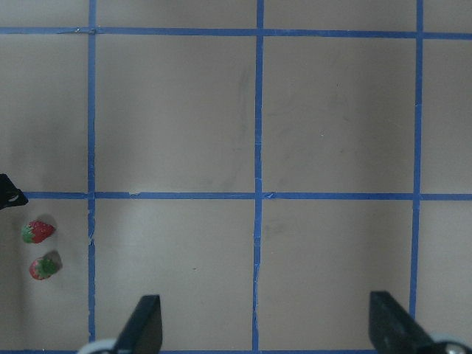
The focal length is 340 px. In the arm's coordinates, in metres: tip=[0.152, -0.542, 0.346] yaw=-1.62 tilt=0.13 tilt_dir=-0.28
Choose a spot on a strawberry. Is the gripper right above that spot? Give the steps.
Strawberry: pixel (37, 231)
Going straight down, the gripper lands at: (241, 223)
Gap right in the image ~ -0.286 m
Gap up in the image ~ -0.004 m
Image right, in the arm's axes = (cos(yaw), sin(yaw)) = (cos(-1.62), sin(-1.62)) = (-0.049, -0.999)
Image up, in the arm's axes = (-sin(yaw), cos(yaw)) = (0.999, -0.049)
Move = gap right * image right + gap up * image up = -0.286 * (-0.049, -0.999) + (-0.004) * (0.999, -0.049) = (0.010, 0.286) m
Goal = tip + move = (0.152, -0.542) + (0.010, 0.286) = (0.162, -0.256) m
Length of the move = sqrt(0.010**2 + 0.286**2) = 0.286 m
Lined up (within 0.02 m)? 0.286 >= 0.02, so no
